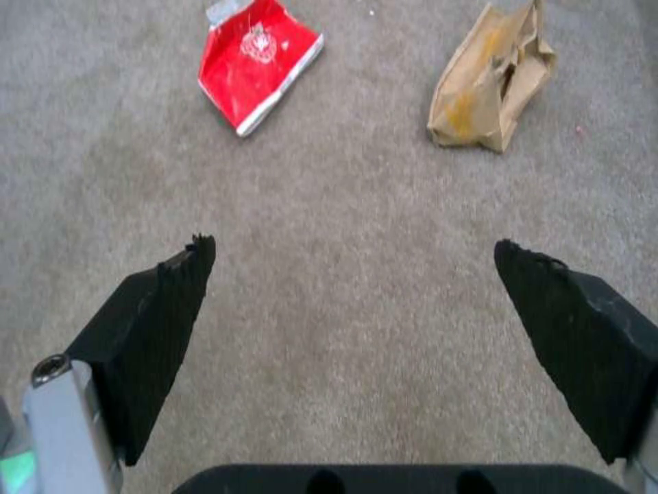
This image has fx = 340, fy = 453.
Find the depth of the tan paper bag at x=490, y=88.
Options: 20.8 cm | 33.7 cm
33.7 cm
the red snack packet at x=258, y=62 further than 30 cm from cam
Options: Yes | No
Yes
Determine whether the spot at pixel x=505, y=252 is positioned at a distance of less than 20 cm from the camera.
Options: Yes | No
Yes
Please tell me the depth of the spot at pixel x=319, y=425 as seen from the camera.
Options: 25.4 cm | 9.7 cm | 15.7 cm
25.4 cm
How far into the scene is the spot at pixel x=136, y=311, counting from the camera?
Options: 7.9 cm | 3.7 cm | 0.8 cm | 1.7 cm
7.9 cm
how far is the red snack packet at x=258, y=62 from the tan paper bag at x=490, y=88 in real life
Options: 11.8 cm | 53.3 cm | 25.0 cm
25.0 cm
